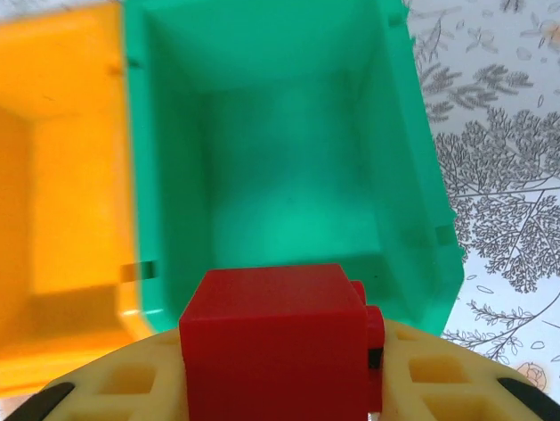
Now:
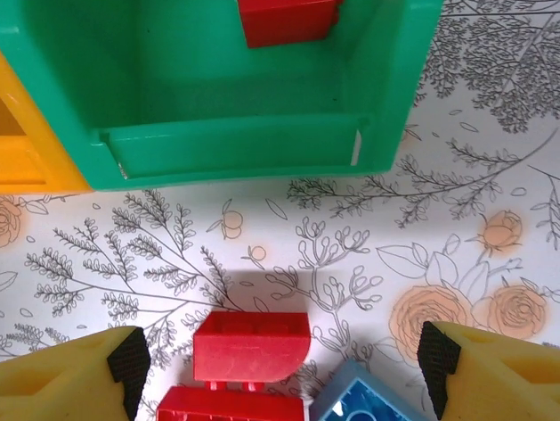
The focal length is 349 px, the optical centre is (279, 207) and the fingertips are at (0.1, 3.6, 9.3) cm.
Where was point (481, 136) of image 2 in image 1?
[496, 297]
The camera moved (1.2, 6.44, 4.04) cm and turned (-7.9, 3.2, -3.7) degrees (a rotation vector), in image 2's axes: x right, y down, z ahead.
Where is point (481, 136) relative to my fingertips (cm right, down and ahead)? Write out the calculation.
Match in image 1: (496, 297)
Lens distortion: small
Corrected for the turn = (496, 297) rotated by (7.9, -3.2, 3.7) degrees = (460, 257)
Disparity in y = 257 - 136 = 121 px
Pixels from centre = 257 - 207 = 50 px
Depth = (focal length × move down - pixels from centre × move ahead) / disparity = (349 × 6.44 - 50 × 4.04) / 121 = (2247.56 - 202) / 121 = 2045.56 / 121 = 16.9 cm
Right of the camera = (x - centre x) × depth / focal length = (481 - 279) × 16.9 / 349 = 9.8 cm
Down from the camera = (y - centre y) × depth / focal length = (136 - 207) × 16.9 / 349 = -3.4 cm
From the fingertips = (right, down, depth) - fingertips = (9.8, -3.4, 16.9) - (0.1, 3.6, 9.3) = (9.7, -7.0, 7.6) cm
Between the fingers? no
